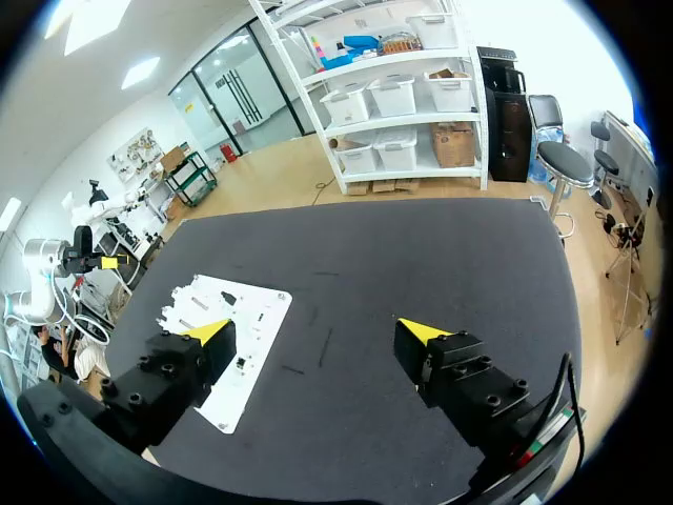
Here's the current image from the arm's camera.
farther from camera: point [421, 243] than point [156, 190]? -> no
Compute the depth of point [178, 183] in camera coordinates. -> 273.5 cm
What depth would a depth sensor at the camera report for point [347, 409]? -> 21.3 cm
How far does the camera sit from point [427, 279]? -> 29.0 cm
Is point [441, 346] farther from the camera than point [155, 121]? -> no
